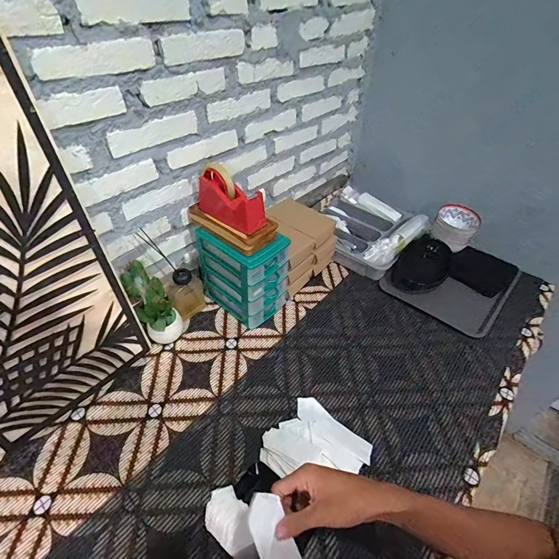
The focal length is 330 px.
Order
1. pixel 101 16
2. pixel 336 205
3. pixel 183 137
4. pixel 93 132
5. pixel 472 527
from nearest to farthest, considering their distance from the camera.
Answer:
1. pixel 472 527
2. pixel 101 16
3. pixel 93 132
4. pixel 183 137
5. pixel 336 205

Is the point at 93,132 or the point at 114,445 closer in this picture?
the point at 93,132

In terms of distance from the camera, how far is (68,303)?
1.956 feet

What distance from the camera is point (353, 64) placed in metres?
0.971

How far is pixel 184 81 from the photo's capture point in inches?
24.58

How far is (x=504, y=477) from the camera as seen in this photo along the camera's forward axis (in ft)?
4.267

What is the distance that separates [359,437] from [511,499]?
1.102 m

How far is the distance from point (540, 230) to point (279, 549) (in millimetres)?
1073

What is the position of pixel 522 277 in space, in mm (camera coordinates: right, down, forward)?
(703, -7, 960)

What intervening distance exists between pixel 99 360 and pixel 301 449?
1.435 feet

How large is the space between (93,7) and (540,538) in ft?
2.836

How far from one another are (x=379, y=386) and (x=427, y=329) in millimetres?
205

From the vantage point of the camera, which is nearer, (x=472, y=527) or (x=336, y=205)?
(x=472, y=527)

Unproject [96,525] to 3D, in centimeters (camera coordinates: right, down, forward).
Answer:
(-29.0, 39.0, 52.7)

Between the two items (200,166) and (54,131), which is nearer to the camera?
(54,131)

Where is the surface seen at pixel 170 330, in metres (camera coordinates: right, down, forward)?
(-0.252, 0.118, 0.765)

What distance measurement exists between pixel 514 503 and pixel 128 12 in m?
1.828

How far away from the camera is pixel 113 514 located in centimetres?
53.8

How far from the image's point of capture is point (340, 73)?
953 millimetres

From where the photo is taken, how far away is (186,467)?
587 millimetres

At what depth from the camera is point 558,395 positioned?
1.348 meters

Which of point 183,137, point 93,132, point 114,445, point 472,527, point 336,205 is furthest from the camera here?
point 336,205

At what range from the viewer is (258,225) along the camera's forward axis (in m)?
0.697
